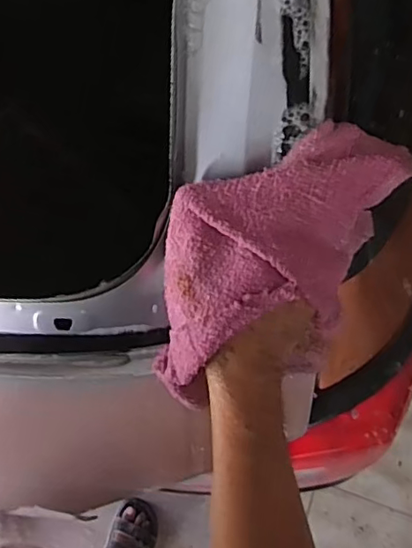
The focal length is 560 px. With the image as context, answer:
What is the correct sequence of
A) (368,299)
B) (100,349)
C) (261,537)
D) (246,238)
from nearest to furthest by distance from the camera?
1. (246,238)
2. (261,537)
3. (100,349)
4. (368,299)

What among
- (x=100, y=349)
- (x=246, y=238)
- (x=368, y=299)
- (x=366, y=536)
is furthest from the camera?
(x=366, y=536)

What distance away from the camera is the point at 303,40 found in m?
0.35

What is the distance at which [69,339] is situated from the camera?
0.43m

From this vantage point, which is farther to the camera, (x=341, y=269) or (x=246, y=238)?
(x=341, y=269)

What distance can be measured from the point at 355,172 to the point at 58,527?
1269mm

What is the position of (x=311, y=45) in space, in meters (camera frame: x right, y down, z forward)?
(0.066, -0.143, 0.350)

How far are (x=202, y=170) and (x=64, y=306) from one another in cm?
14.6

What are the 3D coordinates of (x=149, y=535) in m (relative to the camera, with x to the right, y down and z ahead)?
(-0.137, 0.630, 1.365)

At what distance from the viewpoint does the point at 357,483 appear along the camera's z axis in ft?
4.72

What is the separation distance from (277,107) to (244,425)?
218 millimetres

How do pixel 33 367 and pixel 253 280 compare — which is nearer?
pixel 253 280

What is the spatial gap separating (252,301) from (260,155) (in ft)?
0.32

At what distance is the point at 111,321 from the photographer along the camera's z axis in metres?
0.43

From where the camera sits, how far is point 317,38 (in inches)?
13.69

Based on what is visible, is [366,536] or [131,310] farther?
[366,536]

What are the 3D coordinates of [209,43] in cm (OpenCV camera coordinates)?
(0.2, -14.7, 35.4)

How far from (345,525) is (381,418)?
1.03 m

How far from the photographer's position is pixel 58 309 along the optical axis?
425mm

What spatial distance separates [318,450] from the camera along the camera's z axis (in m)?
0.57

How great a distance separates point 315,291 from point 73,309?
0.18 meters

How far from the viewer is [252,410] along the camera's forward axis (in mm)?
398

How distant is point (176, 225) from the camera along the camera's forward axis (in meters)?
0.38
